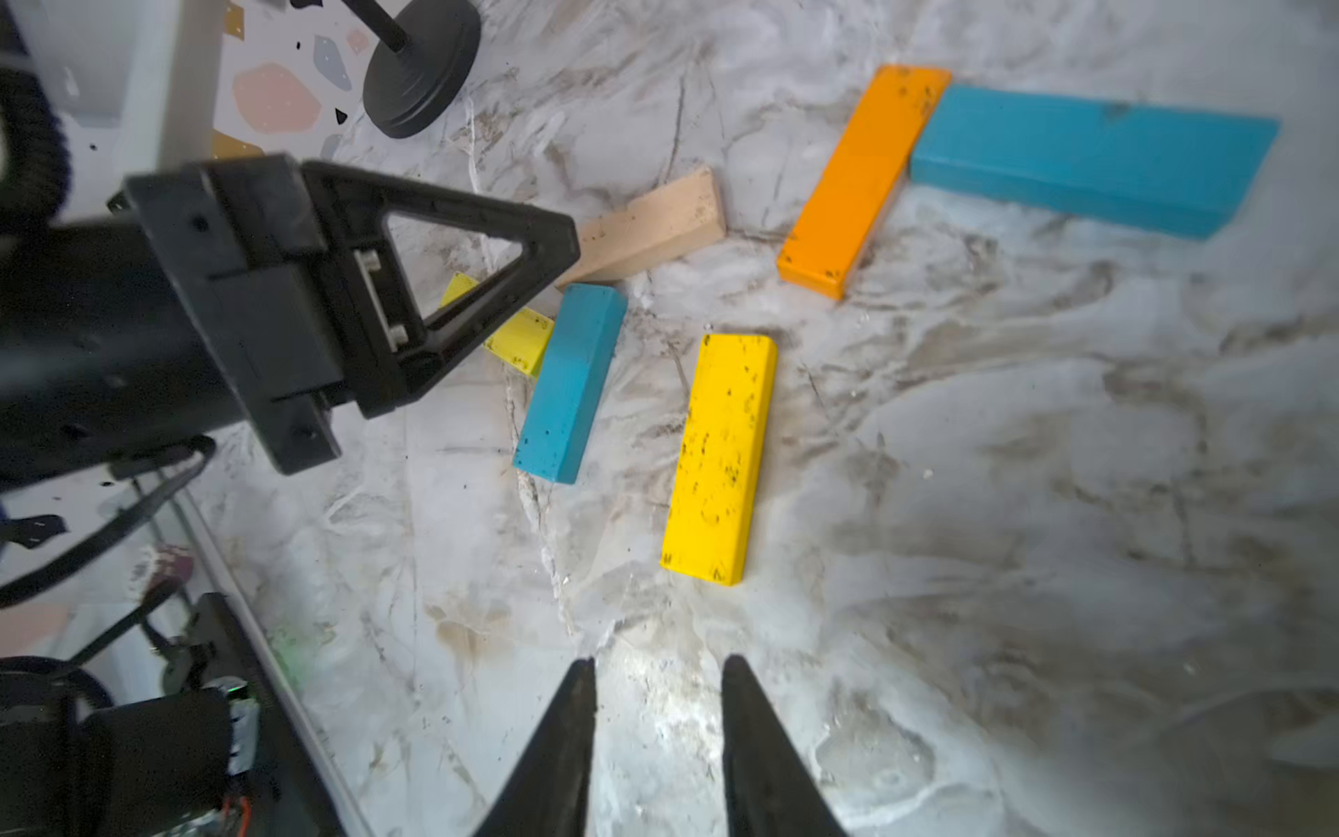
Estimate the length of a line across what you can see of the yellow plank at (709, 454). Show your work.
Real size ≈ 3.2 cm
Edges: (680, 450), (761, 463)
Size in pixels = √((761 - 680)² + (463 - 450)²) = 82 px
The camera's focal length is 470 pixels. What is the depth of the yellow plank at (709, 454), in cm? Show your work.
Distance from the camera = focal length × real size / size in pixels = 470 × 3.2 / 82 = 18.3 cm
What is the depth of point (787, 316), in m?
0.20
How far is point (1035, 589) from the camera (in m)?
0.14
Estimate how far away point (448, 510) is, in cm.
25.8
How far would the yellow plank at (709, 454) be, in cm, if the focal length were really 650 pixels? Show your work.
Distance from the camera = focal length × real size / size in pixels = 650 × 3.2 / 82 = 25.4 cm
